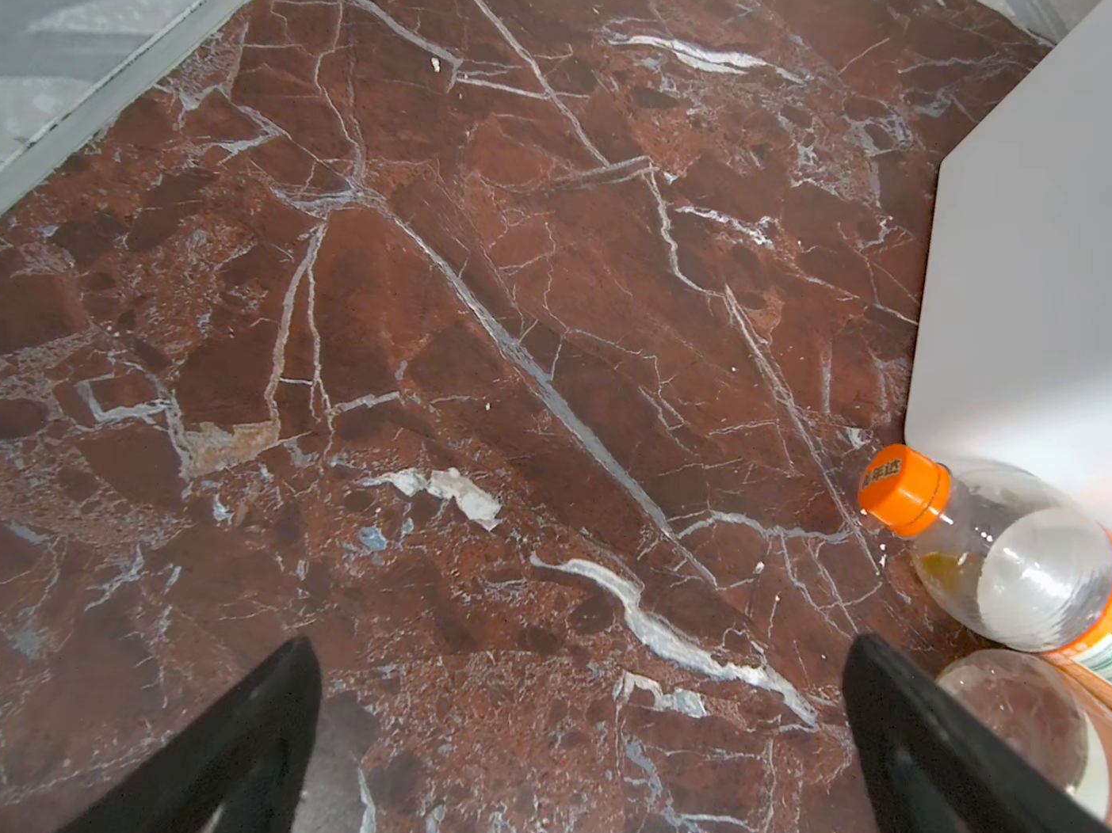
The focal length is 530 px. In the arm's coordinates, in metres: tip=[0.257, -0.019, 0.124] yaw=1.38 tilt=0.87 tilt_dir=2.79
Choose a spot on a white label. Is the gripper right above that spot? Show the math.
White label: pixel (1111, 657)
Where the gripper would land: (518, 637)
Error right in the image ≈ 0.203 m
Error up in the image ≈ -0.006 m
Image right, in the arm's axes = (cos(yaw), sin(yaw)) = (cos(1.38), sin(1.38)) = (0.190, 0.982)
Image up, in the arm's axes = (-sin(yaw), cos(yaw)) = (-0.982, 0.190)
Move = error right × image right + error up × image up = 0.203 × (0.190, 0.982) + (-0.006) × (-0.982, 0.190) = (0.044, 0.198) m
Target = tip + move = (0.257, -0.019) + (0.044, 0.198) = (0.301, 0.179) m
Distance to move = √(0.044² + 0.198²) = 0.203 m
Lined up (within 0.02 m)? 0.203 ≥ 0.02, so no
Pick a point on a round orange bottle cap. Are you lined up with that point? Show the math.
Round orange bottle cap: pixel (905, 482)
Where the gripper would land: (518, 637)
Error right in the image ≈ 0.141 m
Error up in the image ≈ 0.051 m
Image right, in the arm's axes = (cos(yaw), sin(yaw)) = (cos(1.38), sin(1.38)) = (0.190, 0.982)
Image up, in the arm's axes = (-sin(yaw), cos(yaw)) = (-0.982, 0.190)
Move = error right × image right + error up × image up = 0.141 × (0.190, 0.982) + 0.051 × (-0.982, 0.190) = (-0.023, 0.148) m
Target = tip + move = (0.257, -0.019) + (-0.023, 0.148) = (0.234, 0.129) m
Distance to move = √((-0.023)² + 0.148²) = 0.150 m
Lined up (within 0.02 m)? 0.150 ≥ 0.02, so no
